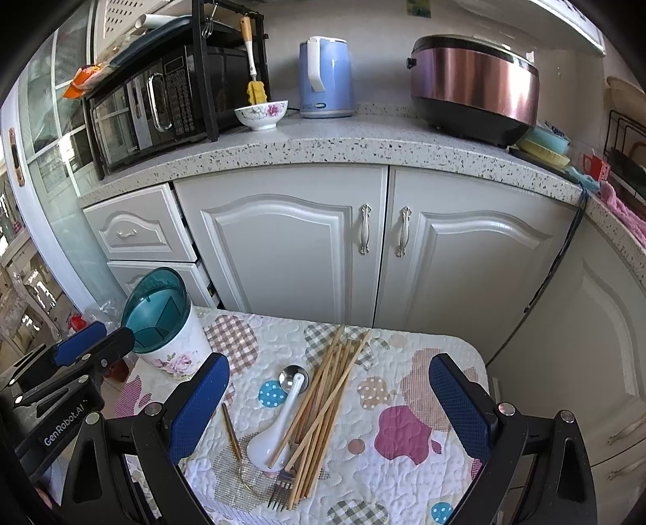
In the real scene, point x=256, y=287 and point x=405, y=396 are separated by 45.2 cm, point to point.
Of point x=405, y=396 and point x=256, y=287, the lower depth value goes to point x=405, y=396.
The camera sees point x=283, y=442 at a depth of 25.5 cm.
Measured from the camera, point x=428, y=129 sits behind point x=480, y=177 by 10.4 cm.
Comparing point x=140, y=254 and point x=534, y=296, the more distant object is point x=140, y=254.
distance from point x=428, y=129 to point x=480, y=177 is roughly 19.1 cm
